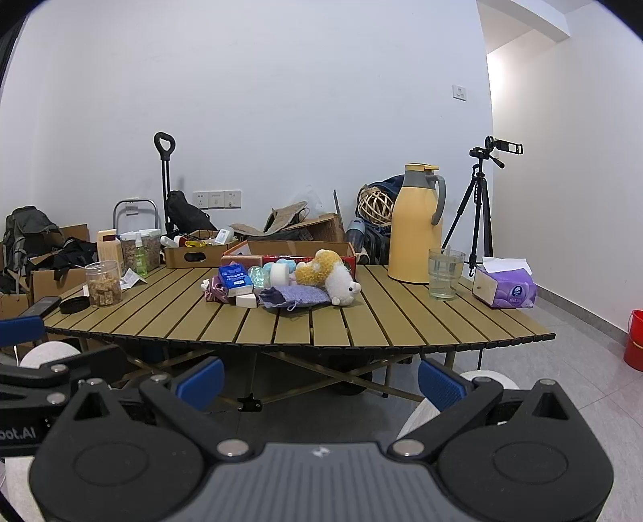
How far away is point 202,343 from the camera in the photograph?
0.428m

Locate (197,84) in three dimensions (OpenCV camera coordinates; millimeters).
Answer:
(-654, -1072, 1191)

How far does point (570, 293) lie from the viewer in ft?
5.906

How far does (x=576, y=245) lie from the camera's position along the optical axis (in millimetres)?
1655

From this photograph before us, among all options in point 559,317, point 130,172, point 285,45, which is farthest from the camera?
point 559,317

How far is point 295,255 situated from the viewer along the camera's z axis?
0.929 m

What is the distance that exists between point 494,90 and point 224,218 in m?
3.089

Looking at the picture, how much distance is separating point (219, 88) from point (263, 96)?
0.796ft

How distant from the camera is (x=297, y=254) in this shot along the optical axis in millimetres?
929

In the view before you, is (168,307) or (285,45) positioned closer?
(168,307)

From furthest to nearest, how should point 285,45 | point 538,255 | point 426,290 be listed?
1. point 538,255
2. point 285,45
3. point 426,290

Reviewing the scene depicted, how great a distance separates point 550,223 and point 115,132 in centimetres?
314.9

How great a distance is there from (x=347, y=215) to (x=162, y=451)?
4.829 feet

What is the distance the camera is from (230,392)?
1.940 feet

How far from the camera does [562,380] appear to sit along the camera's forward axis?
1076 mm

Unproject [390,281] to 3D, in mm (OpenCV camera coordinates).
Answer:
(177, -21, 770)

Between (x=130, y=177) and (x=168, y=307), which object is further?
(x=130, y=177)

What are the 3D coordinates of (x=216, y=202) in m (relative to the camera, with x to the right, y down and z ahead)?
(-0.536, -0.439, 1.401)

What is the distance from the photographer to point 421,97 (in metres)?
1.297

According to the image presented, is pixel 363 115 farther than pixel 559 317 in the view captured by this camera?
No

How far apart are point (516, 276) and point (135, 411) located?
2.344 ft

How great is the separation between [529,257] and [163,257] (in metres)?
2.715

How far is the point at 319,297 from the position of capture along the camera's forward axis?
569mm
